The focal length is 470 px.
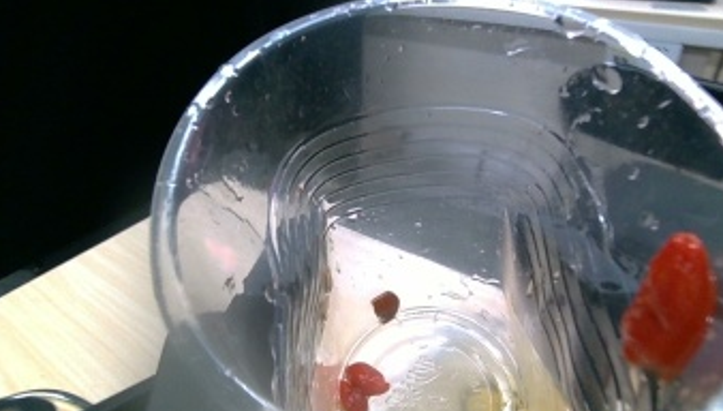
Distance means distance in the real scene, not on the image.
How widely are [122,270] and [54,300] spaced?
0.231ft

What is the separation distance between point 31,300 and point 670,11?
1.70 metres

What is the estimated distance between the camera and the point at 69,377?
41.6 centimetres

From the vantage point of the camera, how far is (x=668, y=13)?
1358 mm

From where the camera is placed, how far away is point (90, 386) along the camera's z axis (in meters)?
0.41

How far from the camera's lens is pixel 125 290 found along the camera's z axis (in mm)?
512

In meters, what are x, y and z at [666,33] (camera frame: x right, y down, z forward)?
(0.882, -0.498, 1.312)

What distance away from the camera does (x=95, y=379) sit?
0.41 meters

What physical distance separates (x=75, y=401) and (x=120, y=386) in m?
0.03

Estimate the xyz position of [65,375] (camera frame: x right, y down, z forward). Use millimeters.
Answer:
(-263, 151, 417)

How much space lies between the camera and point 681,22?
51.91 inches

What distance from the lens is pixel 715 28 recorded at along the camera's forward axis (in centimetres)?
127.3

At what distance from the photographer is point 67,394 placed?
1.304ft

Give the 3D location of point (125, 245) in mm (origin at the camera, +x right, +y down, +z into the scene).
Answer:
(-290, 49, 581)

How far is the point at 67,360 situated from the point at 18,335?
7.1 cm

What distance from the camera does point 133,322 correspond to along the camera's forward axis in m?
0.47
